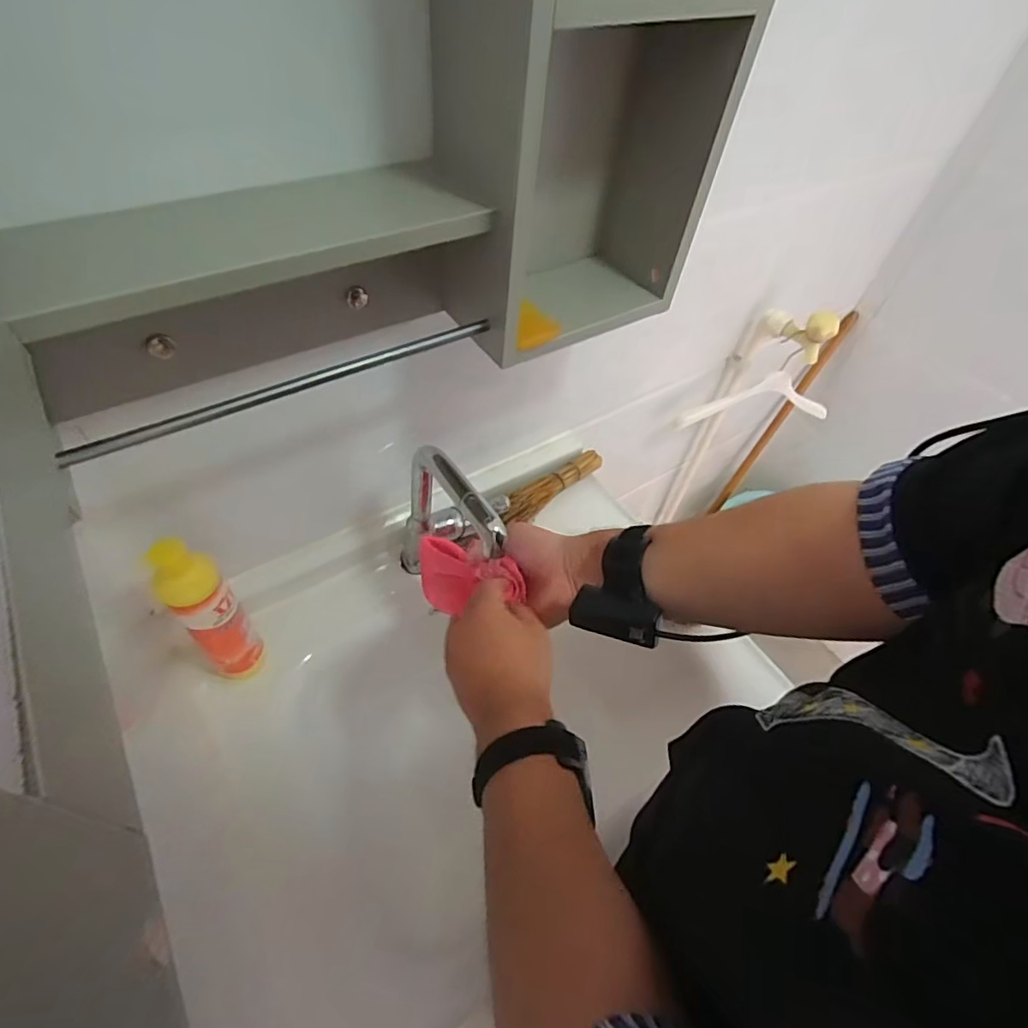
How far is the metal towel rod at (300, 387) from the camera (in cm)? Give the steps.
Edge pixels: (58, 460), (488, 327)
Physical span ~ 34.6 cm
Apparent span = sqrt((488 - 58)**2 + (460 - 327)**2) = 450 px
Focal length ~ 560 px
Depth = focal length * physical span / apparent span = 560 * 34.6 / 450 = 43.1 cm
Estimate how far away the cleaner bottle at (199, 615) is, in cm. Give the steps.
Edge pixels: (154, 542), (254, 672)
Physical span ~ 16.4 cm
Apparent span = sqrt((254 - 154)**2 + (672 - 542)**2) = 164 px
Depth = focal length * physical span / apparent span = 560 * 16.4 / 164 = 56.0 cm
